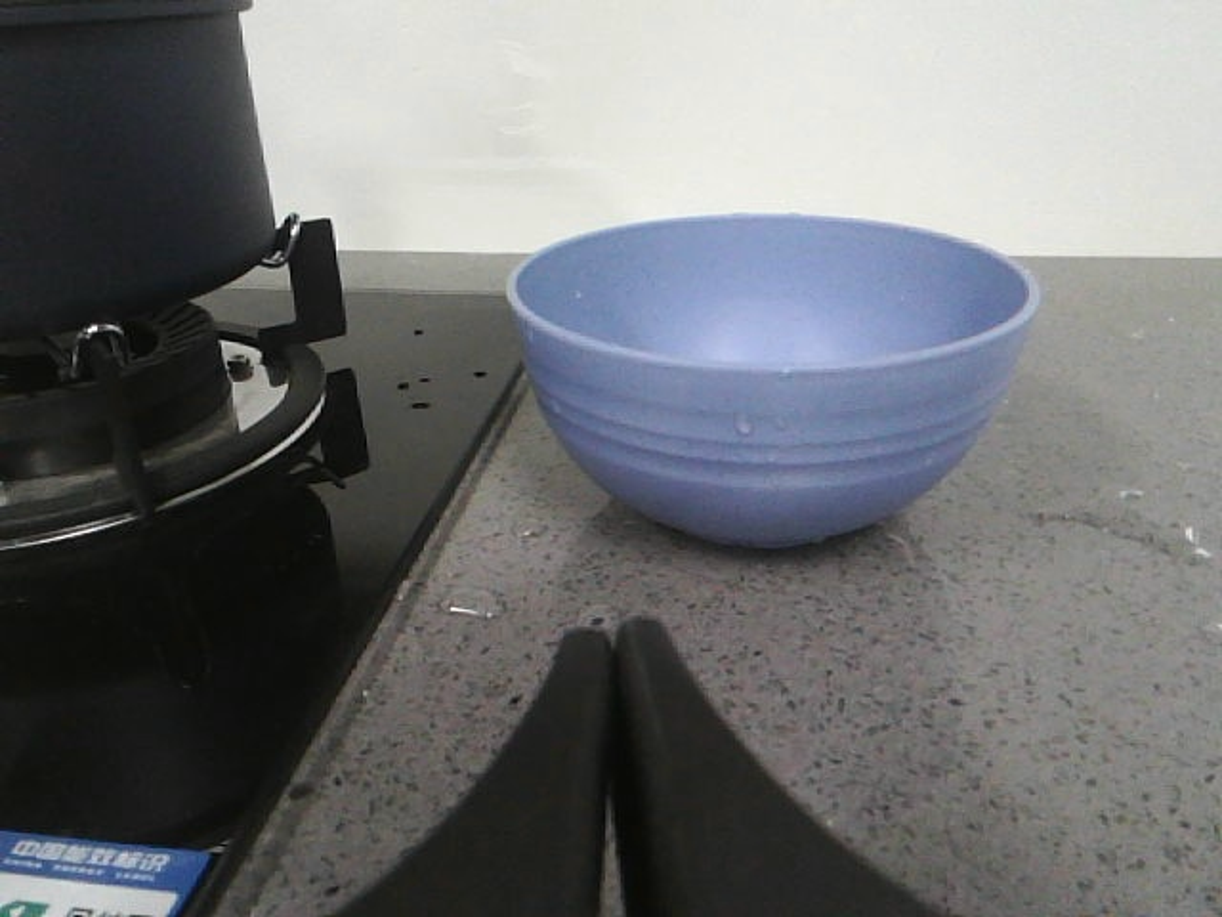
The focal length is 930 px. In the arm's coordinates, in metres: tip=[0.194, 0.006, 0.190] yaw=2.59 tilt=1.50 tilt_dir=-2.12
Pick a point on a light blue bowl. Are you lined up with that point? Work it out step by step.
Light blue bowl: at (766, 381)
Going straight down, the gripper lands: below the picture
Gap right in the picture ≈ 0.035 m
Gap up in the picture ≈ 0.101 m
Picture right, in the arm's axes = (cos(yaw), sin(yaw)) = (cos(2.59), sin(2.59)) = (-0.852, 0.524)
Picture up, in the arm's axes = (-sin(yaw), cos(yaw)) = (-0.524, -0.852)
Move = gap right × picture right + gap up × picture up = 0.035 × (-0.852, 0.524) + 0.101 × (-0.524, -0.852) = (-0.083, -0.068) m
Goal = tip + move = (0.194, 0.006) + (-0.083, -0.068) = (0.111, -0.062) m
Distance to move = √((-0.083)² + (-0.068)²) = 0.107 m
Lined up (within 0.02 m)? 0.107 ≥ 0.02, so no
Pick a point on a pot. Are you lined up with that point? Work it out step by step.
Pot: at (134, 199)
Going straight down, the gripper lands: below the picture
Gap right in the picture ≈ -0.131 m
Gap up in the picture ≈ 0.177 m
Picture right, in the arm's axes = (cos(yaw), sin(yaw)) = (cos(2.59), sin(2.59)) = (-0.852, 0.524)
Picture up, in the arm's axes = (-sin(yaw), cos(yaw)) = (-0.524, -0.852)
Move = gap right × picture right + gap up × picture up = -0.131 × (-0.852, 0.524) + 0.177 × (-0.524, -0.852) = (0.019, -0.219) m
Goal = tip + move = (0.194, 0.006) + (0.019, -0.219) = (0.213, -0.213) m
Distance to move = √(0.019² + (-0.219)²) = 0.220 m
Lined up (within 0.02 m)? 0.220 ≥ 0.02, so no
